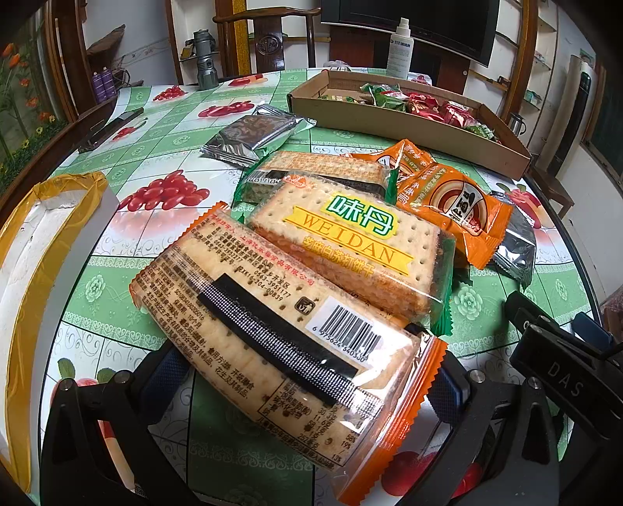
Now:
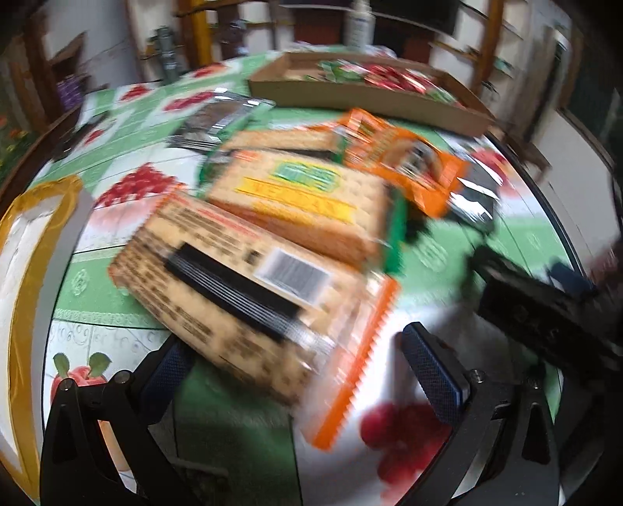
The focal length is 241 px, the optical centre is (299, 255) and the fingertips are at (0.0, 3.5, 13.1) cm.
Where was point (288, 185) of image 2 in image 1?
[342, 223]
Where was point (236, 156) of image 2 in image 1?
[287, 181]
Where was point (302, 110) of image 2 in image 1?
[342, 133]
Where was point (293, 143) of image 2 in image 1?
[340, 172]
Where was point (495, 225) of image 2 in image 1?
[530, 274]
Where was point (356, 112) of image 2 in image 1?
[405, 144]
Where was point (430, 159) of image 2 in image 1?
[476, 202]
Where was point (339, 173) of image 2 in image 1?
[395, 216]
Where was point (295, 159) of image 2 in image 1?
[347, 193]
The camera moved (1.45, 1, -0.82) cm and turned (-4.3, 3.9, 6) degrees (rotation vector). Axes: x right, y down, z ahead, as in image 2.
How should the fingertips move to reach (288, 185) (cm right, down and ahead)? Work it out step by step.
Same point in image 1: (342, 223)
Lens distortion: small
Without the rotation = (342, 223) rotated by (4.3, -3.9, -6) degrees = (321, 201)
Disparity in x = 321 - 288 = 33 px
Pixels from centre = 321 - 299 = 22 px
Depth = (focal length * move right - pixels from centre * move ahead) / disparity = (241 * 1.45 - 22 * (-0.82)) / 33 = (349.45 - (-18.04)) / 33 = 367.49 / 33 = 11.1 cm
Right of the camera = (x - centre x) * depth / focal length = (288 - 299) * 11.1 / 241 = -0.5 cm
Down from the camera = (y - centre y) * depth / focal length = (185 - 255) * 11.1 / 241 = -3.2 cm
Offset = (right, down, depth) - fingertips = (-0.5, -3.2, 11.1) - (0.0, 3.5, 13.1) = (-0.5, -6.7, -2.0) cm
Is that point where the fingertips would close? no
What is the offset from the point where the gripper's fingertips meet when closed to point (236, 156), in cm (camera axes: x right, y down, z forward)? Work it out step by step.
Same point in image 1: (287, 181)
Lens distortion: too large to triangulate
Depth ~ 12.6 cm
Right of the camera ~ -3.6 cm
Down from the camera ~ -5.7 cm
Offset = (right, down, depth) - fingertips = (-3.6, -5.7, 12.6) - (0.0, 3.5, 13.1) = (-3.6, -9.2, -0.5) cm
Is that point where the fingertips would close? no
